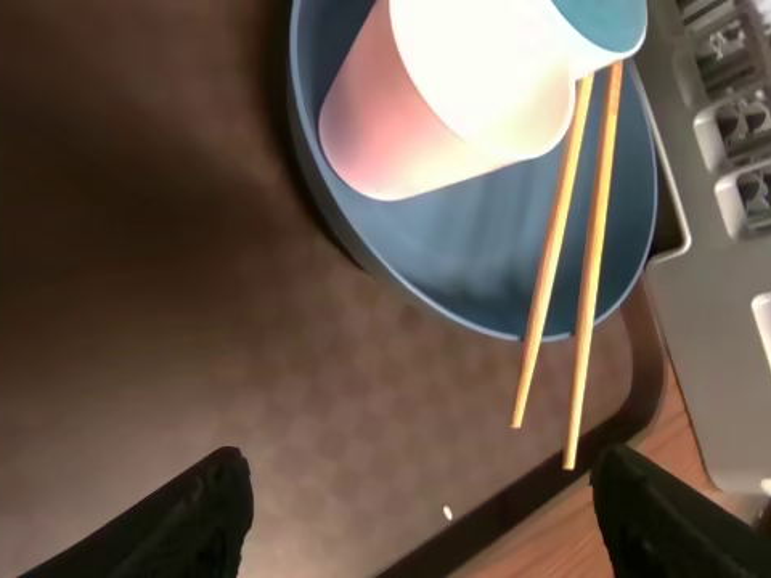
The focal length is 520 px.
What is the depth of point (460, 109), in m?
0.157
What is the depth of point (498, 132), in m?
0.164
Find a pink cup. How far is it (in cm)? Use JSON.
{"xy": [448, 106], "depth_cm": 15.4}
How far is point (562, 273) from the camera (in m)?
0.261
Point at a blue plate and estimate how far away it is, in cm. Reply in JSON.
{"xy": [448, 241], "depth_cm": 25.2}
